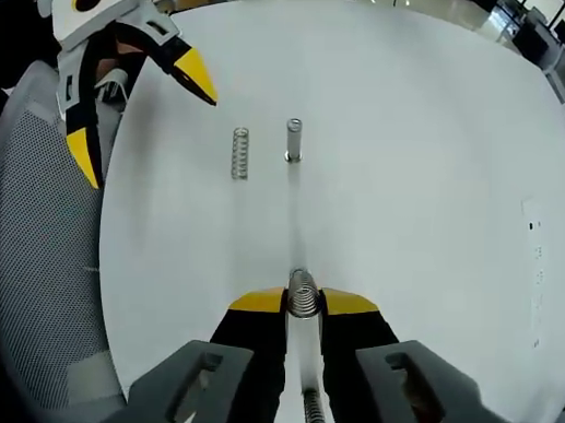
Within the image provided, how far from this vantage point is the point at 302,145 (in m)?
0.231

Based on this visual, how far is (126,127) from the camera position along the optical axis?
0.244 metres

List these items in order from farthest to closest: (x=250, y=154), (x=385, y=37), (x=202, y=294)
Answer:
(x=385, y=37) > (x=250, y=154) > (x=202, y=294)

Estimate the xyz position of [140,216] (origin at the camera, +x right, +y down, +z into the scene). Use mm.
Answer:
(-149, 8, 211)

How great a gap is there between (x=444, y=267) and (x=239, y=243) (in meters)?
0.208

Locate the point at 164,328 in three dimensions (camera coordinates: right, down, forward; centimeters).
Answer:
(-11.3, 11.3, 18.1)

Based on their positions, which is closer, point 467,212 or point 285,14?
point 467,212

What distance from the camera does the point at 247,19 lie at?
302mm

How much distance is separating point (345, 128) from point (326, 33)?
19.9 centimetres

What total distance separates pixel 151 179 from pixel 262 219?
5.19 inches

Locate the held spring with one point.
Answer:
(306, 297)

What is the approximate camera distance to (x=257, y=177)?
0.222 m

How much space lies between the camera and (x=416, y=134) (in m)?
0.238

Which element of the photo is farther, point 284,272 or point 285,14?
point 285,14

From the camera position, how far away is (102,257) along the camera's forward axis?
19.9 cm

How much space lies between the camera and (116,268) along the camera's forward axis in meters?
0.196

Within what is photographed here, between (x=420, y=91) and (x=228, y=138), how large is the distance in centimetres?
27.3

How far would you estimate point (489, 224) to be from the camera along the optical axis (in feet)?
0.673
